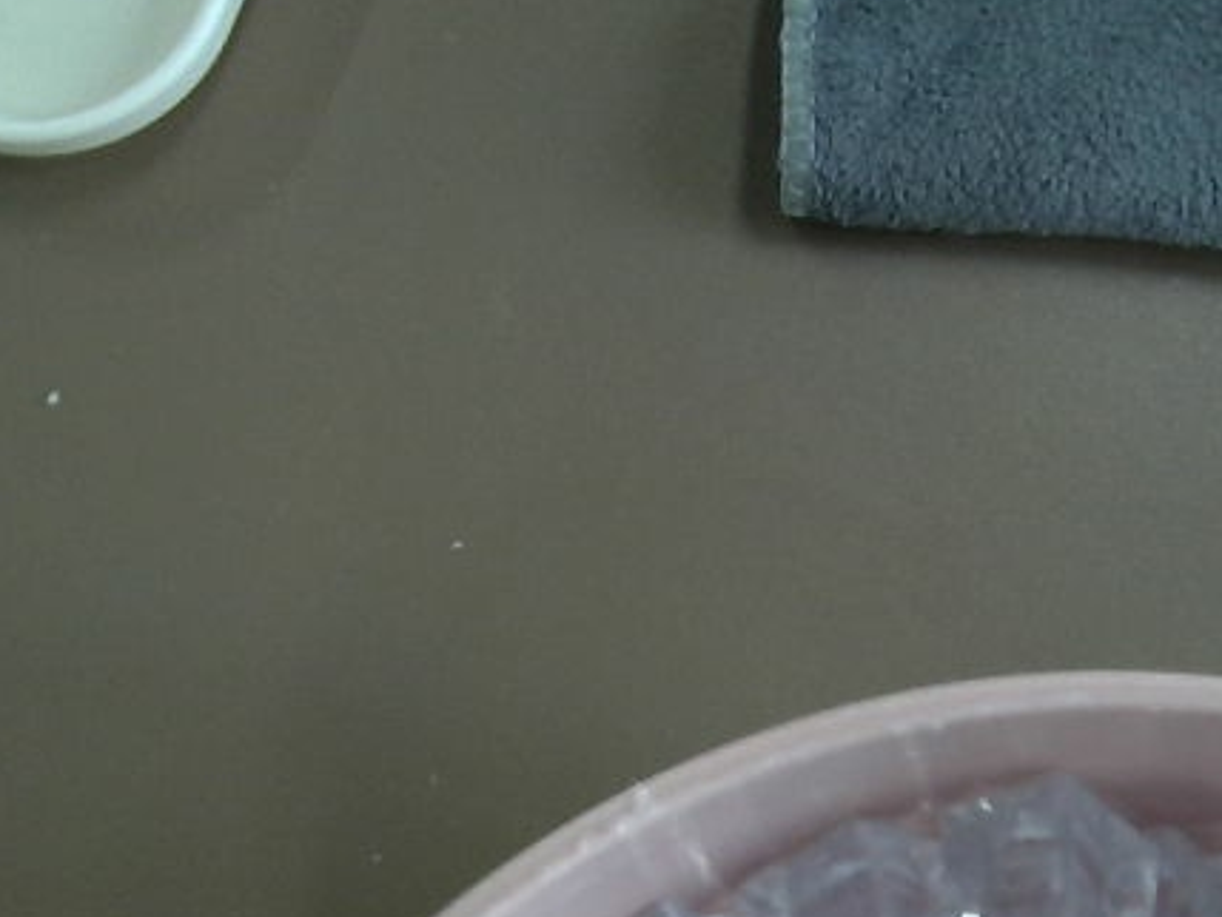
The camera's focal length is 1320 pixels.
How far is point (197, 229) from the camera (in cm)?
23.4
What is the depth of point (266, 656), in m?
0.224
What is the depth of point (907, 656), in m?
0.227
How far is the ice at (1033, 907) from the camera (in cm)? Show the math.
Real size ≈ 2.3 cm
Endpoints: (952, 907), (1152, 907)
Apparent size = 1152 - 952 = 200 px
Depth = focal length × real size / apparent size = 1320 × 2.3 / 200 = 15.2 cm
